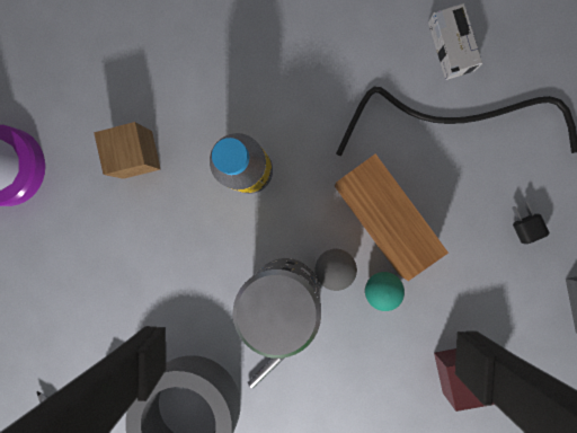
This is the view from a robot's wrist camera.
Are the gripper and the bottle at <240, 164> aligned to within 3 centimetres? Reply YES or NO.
NO.
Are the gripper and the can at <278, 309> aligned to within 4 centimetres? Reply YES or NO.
NO.
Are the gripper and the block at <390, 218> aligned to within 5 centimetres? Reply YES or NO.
NO.
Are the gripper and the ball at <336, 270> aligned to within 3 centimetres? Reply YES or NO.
NO.
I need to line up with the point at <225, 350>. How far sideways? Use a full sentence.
The horizontal offset in the image from the tool tip to the point at <225, 350> is 2.8 inches left.
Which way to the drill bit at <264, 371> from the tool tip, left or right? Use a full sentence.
To center on the drill bit at <264, 371>, the arm must translate left.
